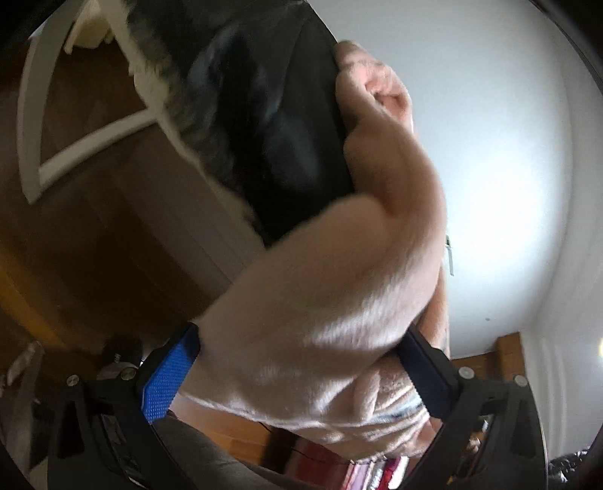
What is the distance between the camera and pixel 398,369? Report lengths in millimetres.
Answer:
92 mm.
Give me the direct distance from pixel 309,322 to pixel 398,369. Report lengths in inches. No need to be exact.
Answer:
2 in.
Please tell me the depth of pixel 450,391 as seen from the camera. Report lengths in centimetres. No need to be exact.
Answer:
6 cm.
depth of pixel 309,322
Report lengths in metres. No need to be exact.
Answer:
0.07 m.
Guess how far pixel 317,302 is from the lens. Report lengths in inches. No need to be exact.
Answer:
3 in.
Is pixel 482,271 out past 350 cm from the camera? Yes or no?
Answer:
No.
